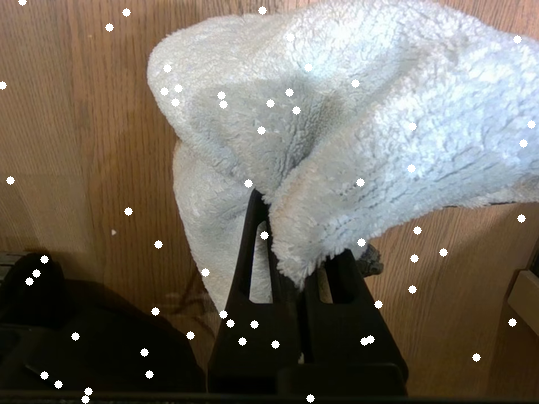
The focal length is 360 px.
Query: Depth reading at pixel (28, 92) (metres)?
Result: Roughly 0.419 m.
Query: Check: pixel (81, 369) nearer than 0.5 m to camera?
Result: yes
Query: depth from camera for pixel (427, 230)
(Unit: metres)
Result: The depth is 0.506 m.
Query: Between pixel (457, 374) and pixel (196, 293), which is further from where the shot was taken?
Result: Probably pixel (457, 374).
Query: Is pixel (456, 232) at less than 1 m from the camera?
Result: yes
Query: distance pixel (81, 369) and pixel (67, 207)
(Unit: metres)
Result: I'd say 0.222 m.
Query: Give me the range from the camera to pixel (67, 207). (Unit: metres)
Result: The depth is 0.478 m.
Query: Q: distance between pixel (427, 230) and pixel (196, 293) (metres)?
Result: approx 0.342 m
